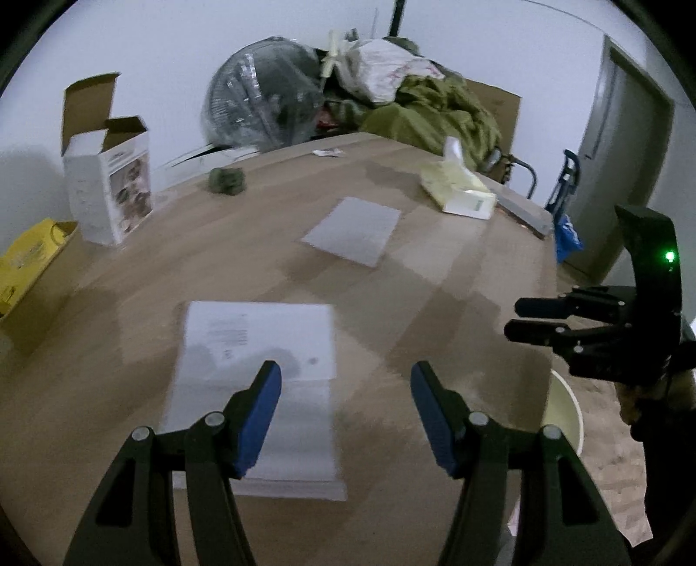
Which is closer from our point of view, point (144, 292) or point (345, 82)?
point (144, 292)

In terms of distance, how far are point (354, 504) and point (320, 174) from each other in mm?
453

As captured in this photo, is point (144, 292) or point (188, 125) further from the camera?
point (188, 125)

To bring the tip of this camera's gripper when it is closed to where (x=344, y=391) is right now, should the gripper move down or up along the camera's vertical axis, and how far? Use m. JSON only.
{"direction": "down", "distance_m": 0.029}

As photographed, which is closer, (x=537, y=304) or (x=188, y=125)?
(x=537, y=304)

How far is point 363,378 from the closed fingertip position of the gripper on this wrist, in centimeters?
5.7

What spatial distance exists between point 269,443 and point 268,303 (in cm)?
10.4

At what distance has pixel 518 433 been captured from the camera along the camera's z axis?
0.221 feet

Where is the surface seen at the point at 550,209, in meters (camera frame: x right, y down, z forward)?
(1.045, -0.442, 0.995)

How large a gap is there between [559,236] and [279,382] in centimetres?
141.1

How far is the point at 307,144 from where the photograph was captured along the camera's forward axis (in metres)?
0.569

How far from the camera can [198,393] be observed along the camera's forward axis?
15.2 cm

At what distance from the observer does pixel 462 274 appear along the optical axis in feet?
0.919

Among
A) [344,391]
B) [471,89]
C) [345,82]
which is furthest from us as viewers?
[471,89]

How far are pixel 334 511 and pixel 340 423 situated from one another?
58 mm

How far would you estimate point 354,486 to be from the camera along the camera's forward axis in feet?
0.422

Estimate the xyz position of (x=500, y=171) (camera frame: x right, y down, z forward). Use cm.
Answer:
(83.8, -67.4, 113.6)

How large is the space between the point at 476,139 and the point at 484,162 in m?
0.080

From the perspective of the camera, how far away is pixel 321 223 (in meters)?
0.307

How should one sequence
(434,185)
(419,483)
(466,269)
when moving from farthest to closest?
(434,185) → (466,269) → (419,483)

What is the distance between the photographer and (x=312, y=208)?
33.7 centimetres

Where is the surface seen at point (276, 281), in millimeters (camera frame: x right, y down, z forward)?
(-61, -14, 236)

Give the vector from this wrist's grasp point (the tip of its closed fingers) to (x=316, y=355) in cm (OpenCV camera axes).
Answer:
(-1.9, 0.7, 5.7)

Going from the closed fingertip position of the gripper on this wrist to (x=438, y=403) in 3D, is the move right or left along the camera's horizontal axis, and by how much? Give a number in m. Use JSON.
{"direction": "right", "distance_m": 0.034}

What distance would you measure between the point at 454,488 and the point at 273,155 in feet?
1.959

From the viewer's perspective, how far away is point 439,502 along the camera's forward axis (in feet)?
0.402

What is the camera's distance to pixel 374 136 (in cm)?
69.8
